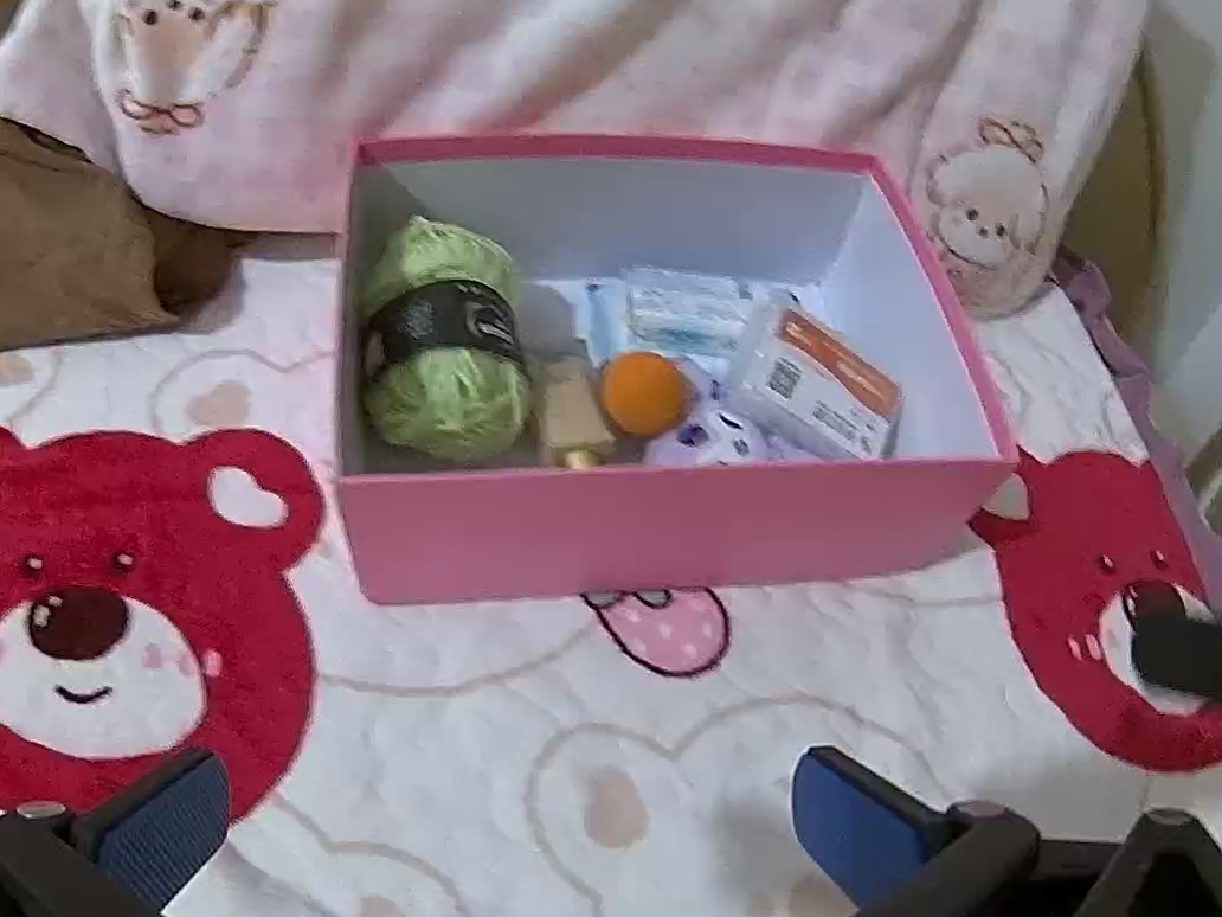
The physical width of the orange ball at (648, 391) comes out to 4 cm.
From where the picture was taken, the orange ball at (648, 391) is about 41 cm away.
Relative to the camera, the orange-and-white packet at (825, 385) sits at a depth of 41 cm.
